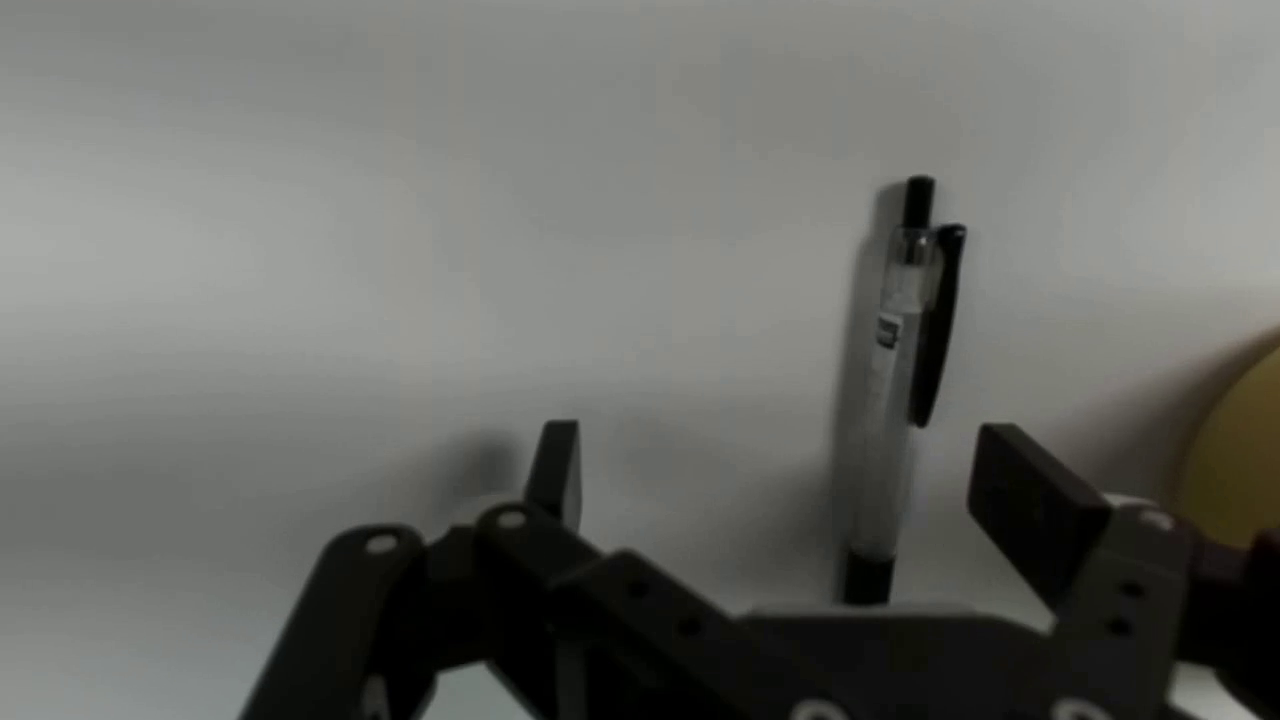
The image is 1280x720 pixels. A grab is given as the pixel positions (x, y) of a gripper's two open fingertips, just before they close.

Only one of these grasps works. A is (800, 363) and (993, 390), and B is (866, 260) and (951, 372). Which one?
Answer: A

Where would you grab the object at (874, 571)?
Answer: [[812, 400], [972, 411]]

